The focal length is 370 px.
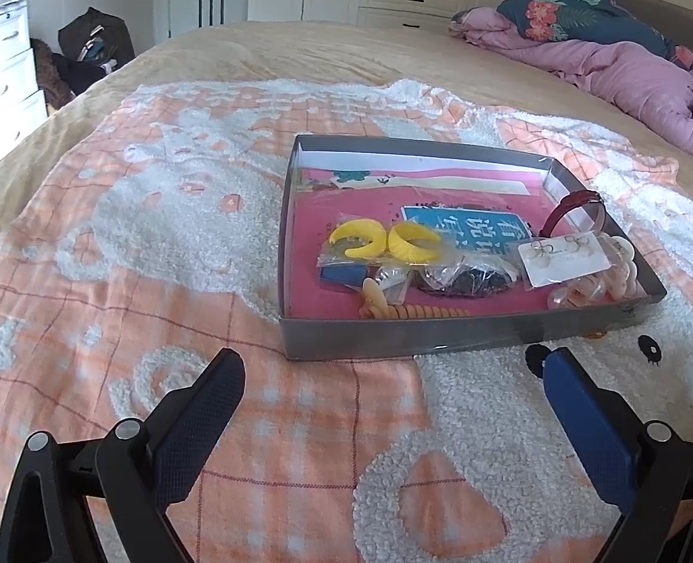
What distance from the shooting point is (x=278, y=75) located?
63.3 cm

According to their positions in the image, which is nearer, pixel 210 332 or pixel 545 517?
pixel 545 517

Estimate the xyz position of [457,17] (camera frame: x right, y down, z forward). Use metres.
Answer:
(0.464, -1.174, 1.274)

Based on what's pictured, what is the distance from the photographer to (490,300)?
0.833ft

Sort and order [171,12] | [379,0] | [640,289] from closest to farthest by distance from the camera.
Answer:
1. [640,289]
2. [379,0]
3. [171,12]

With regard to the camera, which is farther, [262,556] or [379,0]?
[379,0]

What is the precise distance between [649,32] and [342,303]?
1569 mm

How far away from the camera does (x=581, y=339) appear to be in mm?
235

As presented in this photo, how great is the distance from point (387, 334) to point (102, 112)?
61.4cm

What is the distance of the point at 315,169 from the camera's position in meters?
0.36

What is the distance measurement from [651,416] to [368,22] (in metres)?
2.78

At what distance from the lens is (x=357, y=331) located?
0.651 ft

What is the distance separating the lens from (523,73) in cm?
96.2

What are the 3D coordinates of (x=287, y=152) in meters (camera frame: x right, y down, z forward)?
(-0.069, -0.145, 0.396)

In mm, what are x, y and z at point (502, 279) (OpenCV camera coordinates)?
(109, -1, 241)

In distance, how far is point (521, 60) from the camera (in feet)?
3.89

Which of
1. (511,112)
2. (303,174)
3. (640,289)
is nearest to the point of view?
(640,289)

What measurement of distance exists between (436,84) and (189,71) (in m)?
0.55

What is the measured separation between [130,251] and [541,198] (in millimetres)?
417

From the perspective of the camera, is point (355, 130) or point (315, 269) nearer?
point (315, 269)

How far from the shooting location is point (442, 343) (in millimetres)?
215

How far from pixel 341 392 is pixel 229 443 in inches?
2.74

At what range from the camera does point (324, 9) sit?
207.3cm
